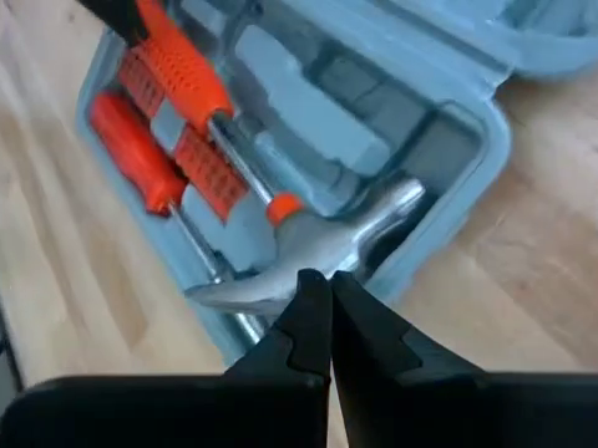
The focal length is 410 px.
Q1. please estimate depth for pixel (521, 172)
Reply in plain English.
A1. Measured from the camera, pixel (521, 172) is 11.7 cm away.

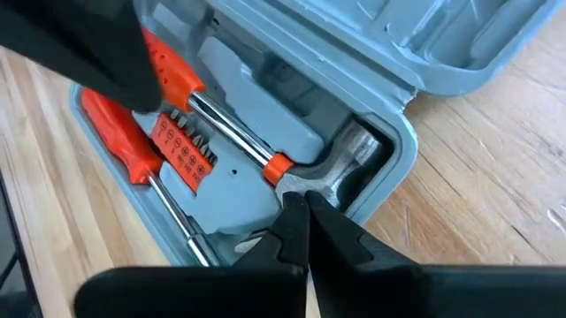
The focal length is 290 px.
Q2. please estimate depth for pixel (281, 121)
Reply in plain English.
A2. Measured from the camera, pixel (281, 121) is 11.6 cm away.

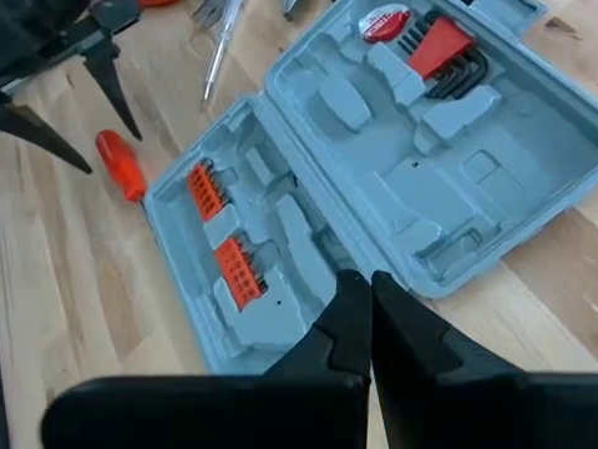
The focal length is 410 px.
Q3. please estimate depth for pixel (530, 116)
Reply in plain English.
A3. Measured from the camera, pixel (530, 116) is 20.2 cm away.

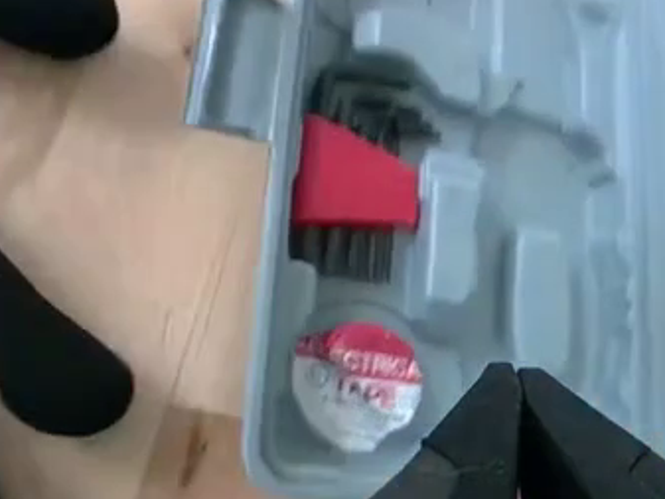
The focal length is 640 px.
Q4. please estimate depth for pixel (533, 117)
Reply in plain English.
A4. Measured from the camera, pixel (533, 117) is 20.1 cm away.

